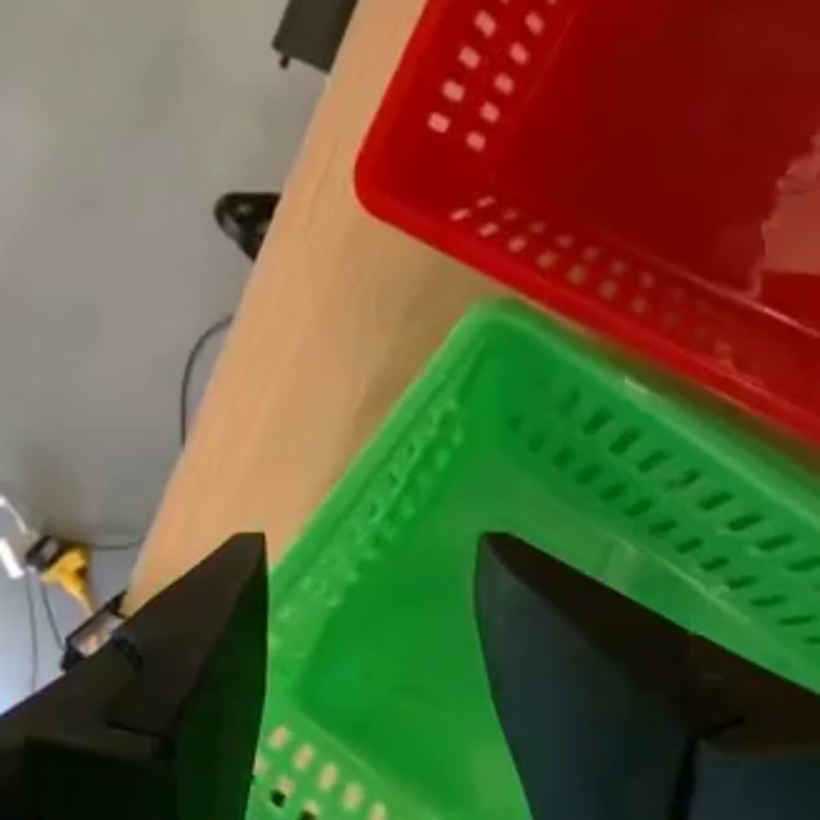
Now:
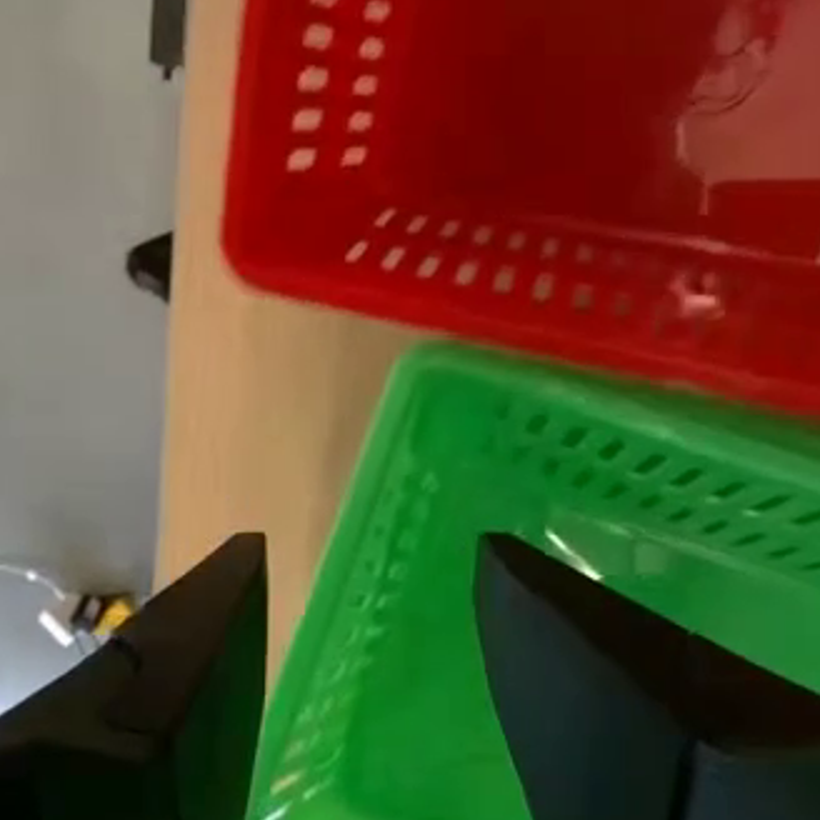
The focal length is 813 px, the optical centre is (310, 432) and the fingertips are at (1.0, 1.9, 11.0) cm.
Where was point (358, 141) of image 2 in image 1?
[484, 128]
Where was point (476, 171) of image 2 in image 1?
[575, 186]
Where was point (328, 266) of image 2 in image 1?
[435, 214]
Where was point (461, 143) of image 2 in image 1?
[568, 160]
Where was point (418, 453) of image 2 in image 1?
[460, 400]
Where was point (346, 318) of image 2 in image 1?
[432, 266]
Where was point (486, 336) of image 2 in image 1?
[556, 306]
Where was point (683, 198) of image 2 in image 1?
[745, 258]
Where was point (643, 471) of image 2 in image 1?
[648, 470]
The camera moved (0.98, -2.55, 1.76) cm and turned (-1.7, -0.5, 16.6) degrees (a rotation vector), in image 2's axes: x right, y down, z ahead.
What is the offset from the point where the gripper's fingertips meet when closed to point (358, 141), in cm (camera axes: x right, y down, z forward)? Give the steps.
In image 1: (484, 128)
Lens distortion: small
Without the rotation = (484, 128) rotated by (1.7, 0.5, -16.6) degrees = (395, 61)
Parallax in y = 61 - 141 = -80 px
Pixels from centre = 61 - 432 = -371 px
Depth = (focal length × move down - pixels from centre × move ahead) / parallax = (813 × (-2.55) - (-371) × 1.76) / (-80) = (-2073.15 - (-652.96)) / (-80) = -1420.19 / (-80) = 17.8 cm
Right of the camera = (x - centre x) × depth / focal length = (358 - 310) × 17.8 / 813 = 1.1 cm
Down from the camera = (y - centre y) × depth / focal length = (141 - 432) × 17.8 / 813 = -6.4 cm
Offset = (right, down, depth) - fingertips = (1.1, -6.4, 17.8) - (1.0, 1.9, 11.0) = (0.1, -8.3, 6.8) cm
If I closed now, would that point be between the fingertips? no
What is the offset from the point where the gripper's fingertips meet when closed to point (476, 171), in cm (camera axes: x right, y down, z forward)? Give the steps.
In image 1: (575, 186)
Lens distortion: small
Without the rotation = (575, 186) rotated by (1.7, 0.5, -16.6) degrees = (500, 91)
Parallax in y = 91 - 171 = -80 px
Pixels from centre = 91 - 432 = -341 px
Depth = (focal length × move down - pixels from centre × move ahead) / parallax = (813 × (-2.55) - (-341) × 1.76) / (-80) = (-2073.15 - (-600.16)) / (-80) = -1472.99 / (-80) = 18.4 cm
Right of the camera = (x - centre x) × depth / focal length = (476 - 310) × 18.4 / 813 = 3.8 cm
Down from the camera = (y - centre y) × depth / focal length = (171 - 432) × 18.4 / 813 = -5.9 cm
Offset = (right, down, depth) - fingertips = (3.8, -5.9, 18.4) - (1.0, 1.9, 11.0) = (2.8, -7.8, 7.4) cm
If I closed now, would that point be between the fingertips? no
